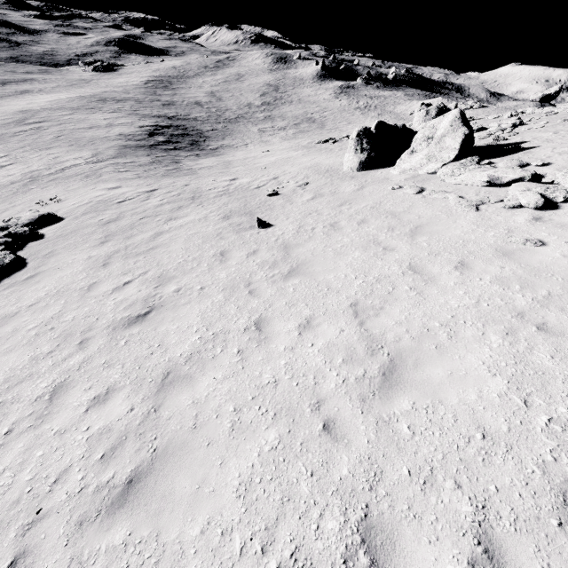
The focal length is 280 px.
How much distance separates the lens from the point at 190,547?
3363 mm

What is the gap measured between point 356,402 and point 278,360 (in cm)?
165

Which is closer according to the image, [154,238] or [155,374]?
[155,374]

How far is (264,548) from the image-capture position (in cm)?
327

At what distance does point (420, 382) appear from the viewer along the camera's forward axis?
4664mm

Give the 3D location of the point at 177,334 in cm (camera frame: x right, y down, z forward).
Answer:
(-247, 117, 661)

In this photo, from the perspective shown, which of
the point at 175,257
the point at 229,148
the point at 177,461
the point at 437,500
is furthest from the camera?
the point at 229,148

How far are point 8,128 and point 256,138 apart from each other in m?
31.0

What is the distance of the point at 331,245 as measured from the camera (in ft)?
30.5

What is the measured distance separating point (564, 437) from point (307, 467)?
332 centimetres

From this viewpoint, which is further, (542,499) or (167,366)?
(167,366)

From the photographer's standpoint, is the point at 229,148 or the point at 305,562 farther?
the point at 229,148

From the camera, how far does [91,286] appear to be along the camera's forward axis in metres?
8.88

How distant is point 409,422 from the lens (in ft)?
13.7

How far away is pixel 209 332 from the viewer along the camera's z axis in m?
6.53

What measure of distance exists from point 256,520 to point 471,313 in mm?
5198

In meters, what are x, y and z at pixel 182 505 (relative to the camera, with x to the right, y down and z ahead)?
(-1.34, 2.91, 3.73)

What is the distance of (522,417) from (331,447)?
266cm

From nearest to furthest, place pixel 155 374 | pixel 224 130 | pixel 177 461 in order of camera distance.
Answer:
pixel 177 461
pixel 155 374
pixel 224 130

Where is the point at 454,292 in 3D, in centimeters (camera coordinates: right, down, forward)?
(380, 19, 632)

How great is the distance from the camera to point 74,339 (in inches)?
271

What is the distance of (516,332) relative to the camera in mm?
5109

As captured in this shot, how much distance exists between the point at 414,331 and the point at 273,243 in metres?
5.83
